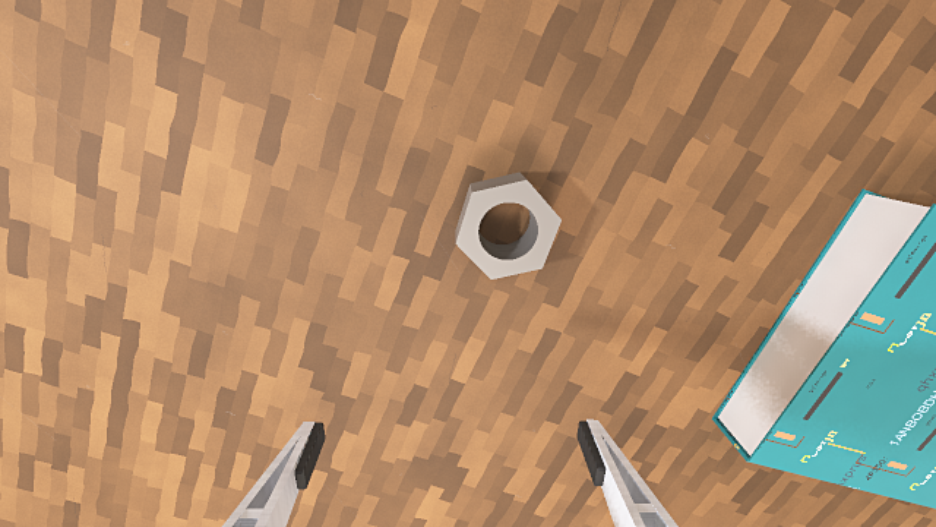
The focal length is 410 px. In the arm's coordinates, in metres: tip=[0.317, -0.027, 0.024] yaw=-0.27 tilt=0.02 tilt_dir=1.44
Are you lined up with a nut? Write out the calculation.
Nut: pixel (516, 251)
Going straight down, the gripper lands at: (454, 288)
Error right in the picture ≈ 0.027 m
Error up in the picture ≈ 0.024 m
Picture right, in the arm's axes = (cos(yaw), sin(yaw)) = (cos(-0.27), sin(-0.27)) = (0.964, -0.267)
Picture up, in the arm's axes = (-sin(yaw), cos(yaw)) = (0.267, 0.964)
Move = error right × picture right + error up × picture up = 0.027 × (0.964, -0.267) + 0.024 × (0.267, 0.964) = (0.032, 0.016) m
Target = tip + move = (0.317, -0.027) + (0.032, 0.016) = (0.349, -0.011) m
Distance to move = √(0.032² + 0.016²) = 0.036 m
Lined up (within 0.02 m)? 0.036 ≥ 0.02, so no
